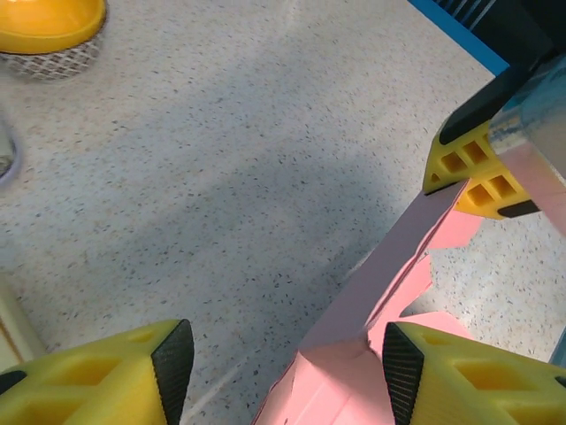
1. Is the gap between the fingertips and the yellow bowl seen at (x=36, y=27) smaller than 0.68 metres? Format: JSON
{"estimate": true}
